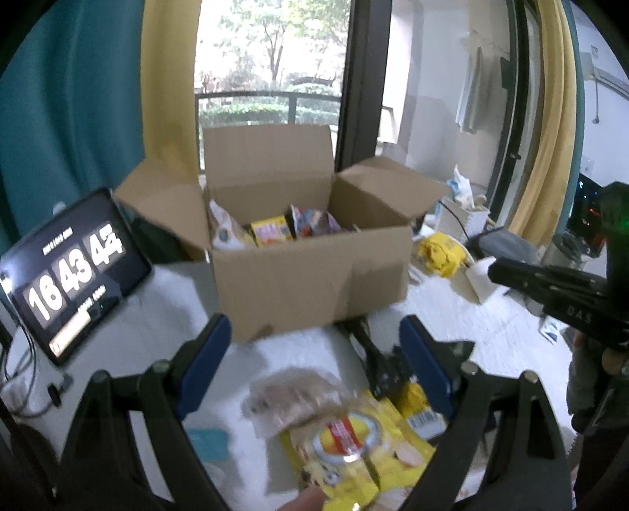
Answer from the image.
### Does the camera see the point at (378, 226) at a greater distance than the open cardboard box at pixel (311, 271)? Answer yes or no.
Yes

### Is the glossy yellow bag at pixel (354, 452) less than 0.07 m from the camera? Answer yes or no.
No

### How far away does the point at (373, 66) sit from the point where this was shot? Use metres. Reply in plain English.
Looking through the camera, the point at (373, 66) is about 0.37 m away.

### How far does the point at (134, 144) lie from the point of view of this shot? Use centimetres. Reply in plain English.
From the lens, the point at (134, 144) is about 25 cm away.

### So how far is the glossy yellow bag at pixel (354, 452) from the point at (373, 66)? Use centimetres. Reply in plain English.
The distance of the glossy yellow bag at pixel (354, 452) from the point at (373, 66) is about 58 cm.

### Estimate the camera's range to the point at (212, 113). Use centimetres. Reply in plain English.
Looking through the camera, the point at (212, 113) is about 40 cm away.

